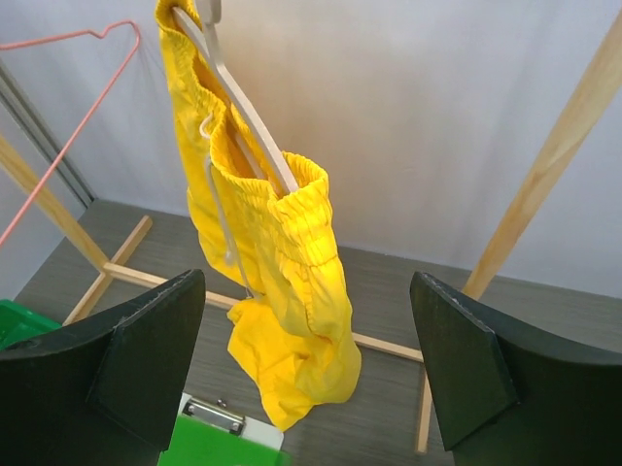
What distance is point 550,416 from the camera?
0.203ft

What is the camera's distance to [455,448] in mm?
101

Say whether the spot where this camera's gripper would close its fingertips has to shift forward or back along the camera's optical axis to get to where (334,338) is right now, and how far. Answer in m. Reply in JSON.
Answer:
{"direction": "forward", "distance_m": 0.111}

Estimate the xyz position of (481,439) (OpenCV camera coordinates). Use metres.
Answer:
(0.039, 0.047, 0.086)

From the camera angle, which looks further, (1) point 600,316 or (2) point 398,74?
(1) point 600,316

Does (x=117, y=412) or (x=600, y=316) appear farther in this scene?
(x=600, y=316)

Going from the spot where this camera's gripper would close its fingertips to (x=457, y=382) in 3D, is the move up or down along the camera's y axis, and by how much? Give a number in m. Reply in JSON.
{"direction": "down", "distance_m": 0.021}

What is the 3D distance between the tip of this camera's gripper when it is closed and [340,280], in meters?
0.090

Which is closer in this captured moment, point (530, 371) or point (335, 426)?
point (530, 371)

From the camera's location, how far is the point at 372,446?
53.3cm

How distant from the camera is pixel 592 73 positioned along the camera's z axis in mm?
215

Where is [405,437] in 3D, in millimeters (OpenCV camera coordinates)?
(133, 292, 538)

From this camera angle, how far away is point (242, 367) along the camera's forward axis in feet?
1.988

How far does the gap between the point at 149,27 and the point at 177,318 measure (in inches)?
20.16

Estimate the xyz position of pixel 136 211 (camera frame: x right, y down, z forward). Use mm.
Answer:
(-384, -47, 827)

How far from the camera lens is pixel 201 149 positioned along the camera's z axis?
1.511 feet

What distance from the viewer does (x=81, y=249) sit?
2.082ft

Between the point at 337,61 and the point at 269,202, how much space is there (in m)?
0.310

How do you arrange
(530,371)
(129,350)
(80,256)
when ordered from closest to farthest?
(530,371), (129,350), (80,256)

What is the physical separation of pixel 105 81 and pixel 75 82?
0.062 m

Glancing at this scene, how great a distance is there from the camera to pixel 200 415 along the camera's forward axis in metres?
0.562

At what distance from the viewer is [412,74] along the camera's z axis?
0.454 metres

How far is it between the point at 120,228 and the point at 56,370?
2.686 ft

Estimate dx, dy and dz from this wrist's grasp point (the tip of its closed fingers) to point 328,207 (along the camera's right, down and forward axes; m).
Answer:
(0.013, -0.034, 0.086)

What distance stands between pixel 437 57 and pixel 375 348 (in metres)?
0.426

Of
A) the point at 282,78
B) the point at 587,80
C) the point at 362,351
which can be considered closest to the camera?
the point at 587,80

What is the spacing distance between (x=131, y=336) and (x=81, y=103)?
2.291 feet
